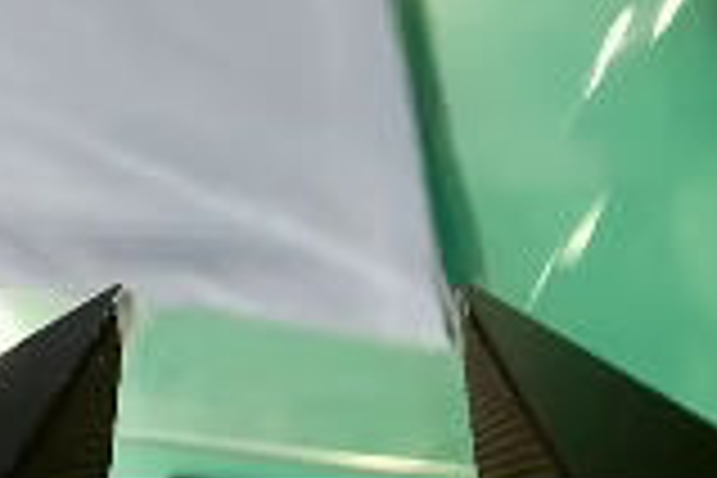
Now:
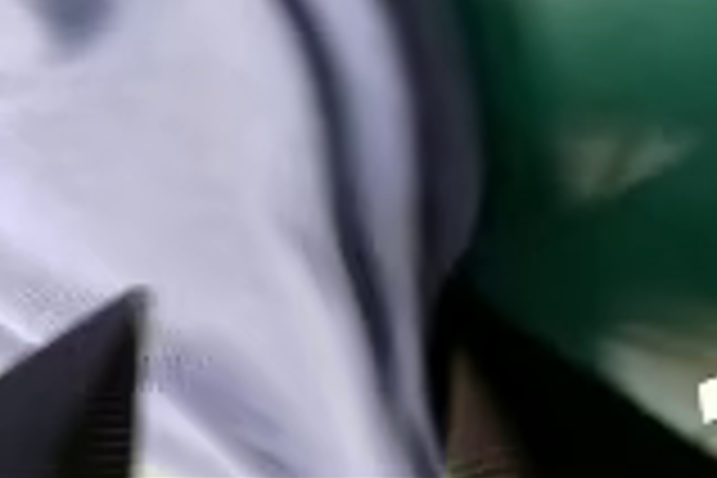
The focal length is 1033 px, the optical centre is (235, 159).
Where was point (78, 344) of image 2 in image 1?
on the gripper
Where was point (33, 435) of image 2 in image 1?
on the gripper
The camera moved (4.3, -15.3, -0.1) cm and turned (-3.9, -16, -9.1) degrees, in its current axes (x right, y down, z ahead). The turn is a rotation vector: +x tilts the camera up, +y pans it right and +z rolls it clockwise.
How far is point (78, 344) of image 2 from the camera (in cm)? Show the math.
Match in image 1: it moves with the camera, so can't triangulate
Depth by eye ≈ 14.0 cm
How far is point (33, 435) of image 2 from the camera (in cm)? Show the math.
Match in image 1: it moves with the camera, so can't triangulate
Depth by eye ≈ 11.4 cm
